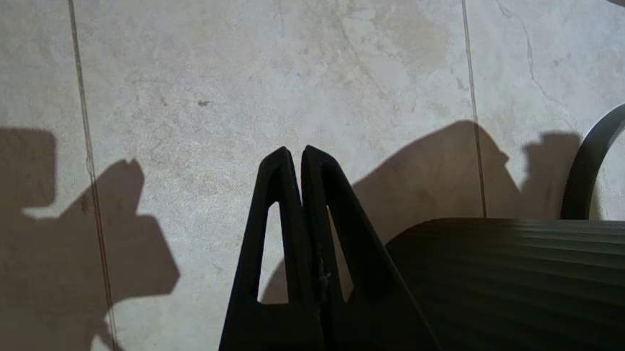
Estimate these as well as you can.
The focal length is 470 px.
Could you check which is nearer to the camera, the spot at (x=389, y=57) or the spot at (x=26, y=315)?
Answer: the spot at (x=26, y=315)
Distance, the spot at (x=8, y=35) to the spot at (x=363, y=37)?
Answer: 23.7cm
From the spot at (x=593, y=130), how far is the spot at (x=88, y=102)?
Answer: 42.5cm
Under 50cm from the camera, the spot at (x=363, y=37)? Write 1 for yes and 0 for no.
Answer: 1
Which has the larger distance to the camera, the spot at (x=593, y=130) or the spot at (x=88, y=102)?
Answer: the spot at (x=593, y=130)
How far is it from the spot at (x=389, y=57) over to the spot at (x=108, y=131)?
Answer: 21.2cm
What's the distance from my viewpoint to the spot at (x=108, y=131)?
Answer: 27.7cm
Depth reading at the spot at (x=8, y=35)?
Answer: 25.4cm
